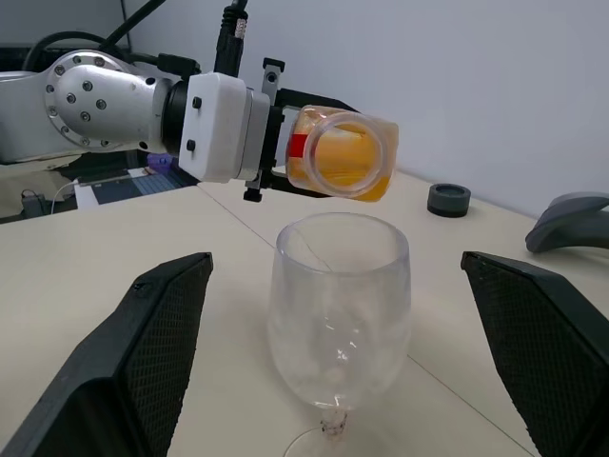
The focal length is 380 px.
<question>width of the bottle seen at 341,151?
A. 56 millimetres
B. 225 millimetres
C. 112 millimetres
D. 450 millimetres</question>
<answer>A.</answer>
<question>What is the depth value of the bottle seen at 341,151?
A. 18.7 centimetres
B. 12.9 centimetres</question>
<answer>A.</answer>
